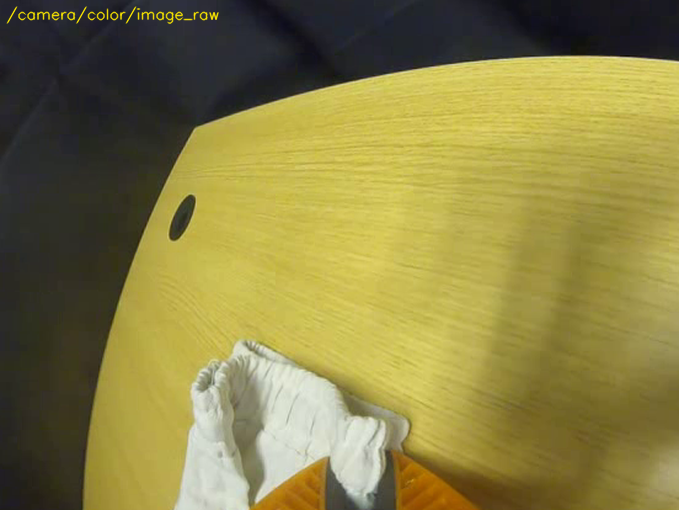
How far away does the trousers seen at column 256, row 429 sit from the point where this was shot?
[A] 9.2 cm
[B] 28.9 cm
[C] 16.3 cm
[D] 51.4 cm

[C] 16.3 cm

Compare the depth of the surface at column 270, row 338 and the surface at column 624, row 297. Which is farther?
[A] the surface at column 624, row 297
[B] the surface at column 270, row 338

[B] the surface at column 270, row 338

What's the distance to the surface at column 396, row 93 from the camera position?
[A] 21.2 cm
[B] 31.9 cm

[A] 21.2 cm

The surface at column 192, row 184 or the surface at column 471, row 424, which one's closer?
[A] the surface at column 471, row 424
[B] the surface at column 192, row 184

[A] the surface at column 471, row 424

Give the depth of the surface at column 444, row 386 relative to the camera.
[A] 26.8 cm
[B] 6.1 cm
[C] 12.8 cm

[C] 12.8 cm

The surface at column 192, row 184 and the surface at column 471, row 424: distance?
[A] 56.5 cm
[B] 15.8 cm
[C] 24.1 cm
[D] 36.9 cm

[D] 36.9 cm

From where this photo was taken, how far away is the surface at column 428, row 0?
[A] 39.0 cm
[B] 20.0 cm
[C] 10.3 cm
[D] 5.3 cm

[A] 39.0 cm

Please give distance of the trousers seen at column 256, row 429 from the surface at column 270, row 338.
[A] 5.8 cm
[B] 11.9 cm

[A] 5.8 cm

